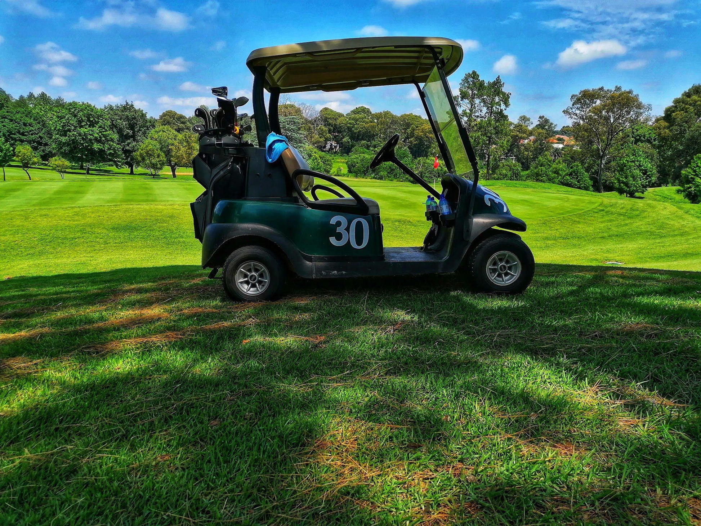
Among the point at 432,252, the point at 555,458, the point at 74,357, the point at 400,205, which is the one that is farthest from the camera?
the point at 400,205

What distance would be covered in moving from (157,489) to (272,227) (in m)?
2.45

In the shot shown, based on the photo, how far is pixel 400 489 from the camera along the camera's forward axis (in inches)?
51.0

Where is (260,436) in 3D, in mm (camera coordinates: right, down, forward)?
(-356, 688, 1571)

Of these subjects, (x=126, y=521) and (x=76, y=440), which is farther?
(x=76, y=440)

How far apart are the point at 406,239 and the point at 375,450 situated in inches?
488

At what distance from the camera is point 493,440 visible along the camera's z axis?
4.99ft

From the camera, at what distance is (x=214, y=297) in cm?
380

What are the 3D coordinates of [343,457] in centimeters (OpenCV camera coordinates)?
(-3, 71, 145)

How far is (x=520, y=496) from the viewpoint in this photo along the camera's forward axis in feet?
4.12

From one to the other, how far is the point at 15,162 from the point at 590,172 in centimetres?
6072

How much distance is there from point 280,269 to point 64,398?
6.24 ft

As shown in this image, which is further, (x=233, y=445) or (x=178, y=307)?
(x=178, y=307)

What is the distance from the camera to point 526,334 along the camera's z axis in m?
2.61

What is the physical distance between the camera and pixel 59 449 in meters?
1.51

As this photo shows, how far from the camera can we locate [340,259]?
3.60m

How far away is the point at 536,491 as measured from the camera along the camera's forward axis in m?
1.28

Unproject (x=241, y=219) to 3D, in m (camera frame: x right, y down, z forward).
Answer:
(-0.96, -0.39, 3.52)

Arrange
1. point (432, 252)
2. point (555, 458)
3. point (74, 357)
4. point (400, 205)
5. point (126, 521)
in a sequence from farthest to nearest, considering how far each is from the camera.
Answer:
point (400, 205), point (432, 252), point (74, 357), point (555, 458), point (126, 521)

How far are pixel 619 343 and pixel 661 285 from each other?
200cm

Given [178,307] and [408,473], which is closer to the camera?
[408,473]

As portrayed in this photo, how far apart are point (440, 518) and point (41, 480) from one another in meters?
1.34

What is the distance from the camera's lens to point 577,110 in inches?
1467
